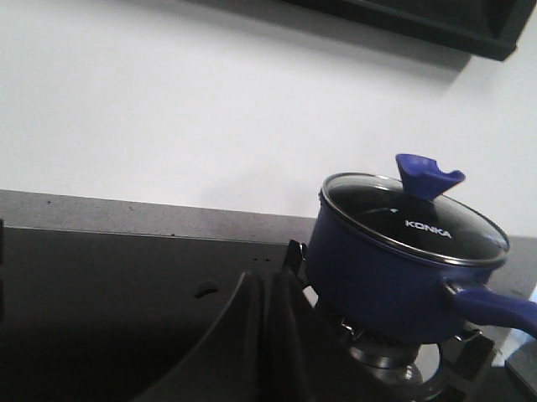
Suppose a robot must pull the blue knob, not push it, so it ends up further off-centre in the image. Which side of the blue knob should the gripper hold, left or right?
Answer:
right
Imagine arms parked at each side of the frame. Which arm, left or right, would need to stretch more to reach the pot located at x=404, y=259?
Answer:
left
For the blue knob to be deleted by the crop, which half of the frame should be trimmed off, right or left?
Answer:
right
